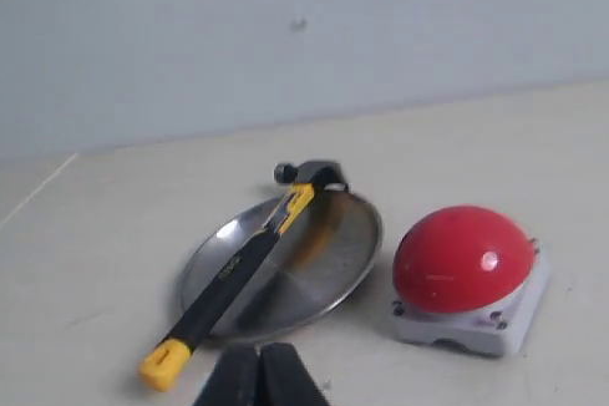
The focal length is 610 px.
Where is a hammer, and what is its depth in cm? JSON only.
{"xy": [313, 177], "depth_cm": 58.4}
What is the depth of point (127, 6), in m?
0.812
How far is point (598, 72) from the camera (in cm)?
59.9
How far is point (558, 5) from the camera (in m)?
0.571
